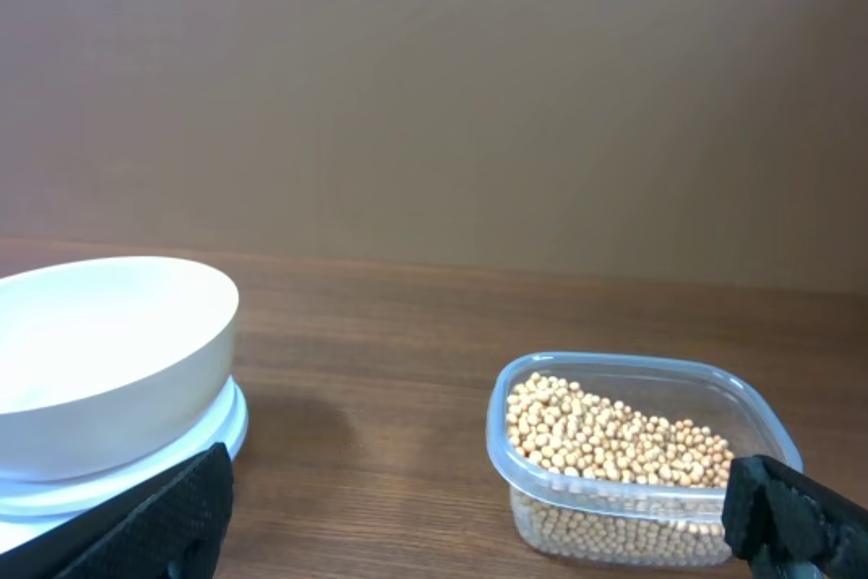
Does dragging the white bowl at (x=106, y=330) rightward take it away from the middle of the image?
no
Would the white bowl at (x=106, y=330) mostly fit inside a crop of the image's left half?
yes
